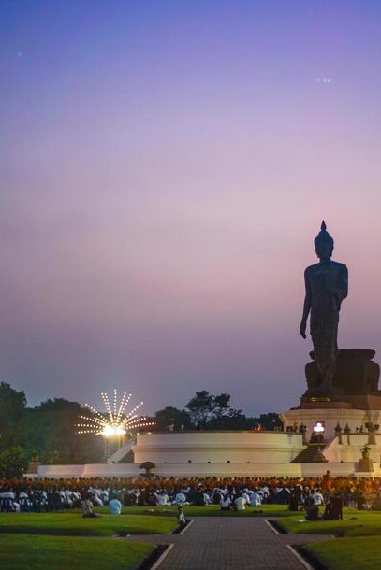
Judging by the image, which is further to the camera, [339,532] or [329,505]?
[329,505]

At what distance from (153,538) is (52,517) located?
38.0 feet

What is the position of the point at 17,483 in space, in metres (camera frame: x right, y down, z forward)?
(-10.32, 11.86, 62.60)

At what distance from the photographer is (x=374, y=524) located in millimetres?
38448

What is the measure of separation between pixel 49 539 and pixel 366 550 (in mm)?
9933

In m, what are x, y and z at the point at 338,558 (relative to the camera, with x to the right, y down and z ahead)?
(3.83, 7.07, 26.95)

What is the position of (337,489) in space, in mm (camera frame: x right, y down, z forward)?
(8296, 11541, 58709)

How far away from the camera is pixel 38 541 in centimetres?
3091

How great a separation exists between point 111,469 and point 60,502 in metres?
20.8

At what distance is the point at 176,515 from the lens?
5084 cm

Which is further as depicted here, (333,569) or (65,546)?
(65,546)

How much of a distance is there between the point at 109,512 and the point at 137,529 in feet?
41.5

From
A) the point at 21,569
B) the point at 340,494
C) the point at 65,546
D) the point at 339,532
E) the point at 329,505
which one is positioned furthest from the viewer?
the point at 340,494

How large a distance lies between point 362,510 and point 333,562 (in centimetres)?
2739

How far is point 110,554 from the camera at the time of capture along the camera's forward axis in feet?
91.0

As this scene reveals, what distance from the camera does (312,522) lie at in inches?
1665

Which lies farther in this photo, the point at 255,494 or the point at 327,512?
the point at 255,494

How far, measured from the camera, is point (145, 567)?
26557mm

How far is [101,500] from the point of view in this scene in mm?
63760

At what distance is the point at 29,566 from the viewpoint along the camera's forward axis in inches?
954

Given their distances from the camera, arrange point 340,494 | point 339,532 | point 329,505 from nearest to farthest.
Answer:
point 339,532
point 329,505
point 340,494

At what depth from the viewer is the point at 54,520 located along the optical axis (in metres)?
43.9

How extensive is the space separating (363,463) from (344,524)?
121ft
